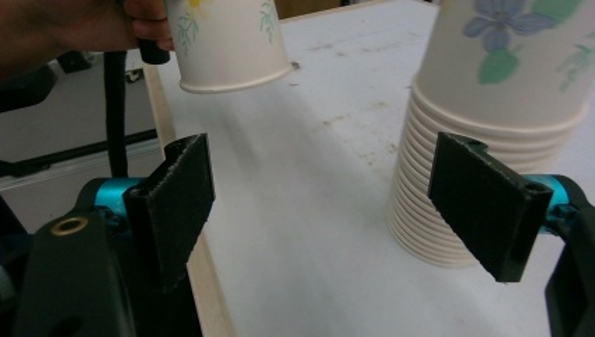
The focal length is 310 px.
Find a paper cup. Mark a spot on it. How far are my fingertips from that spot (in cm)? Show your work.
Where the fingertips would meet: at (321, 185), depth ≈ 11.2 cm
Paper cup: at (226, 31), depth ≈ 15.6 cm
Forward = object depth - fingertip depth = 15.6 - 11.2 = 4.4 cm
Right of the fingertips ≈ -4.5 cm
Down from the fingertips ≈ -7.7 cm
Straight-line distance = sqrt(forward^2 + right^2 + down^2) = sqrt(4.4^2 + (-4.5)^2 + (-7.7)^2) = 9.9 cm
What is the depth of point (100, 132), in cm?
143.0
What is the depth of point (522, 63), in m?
0.105
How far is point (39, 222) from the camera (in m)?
1.058
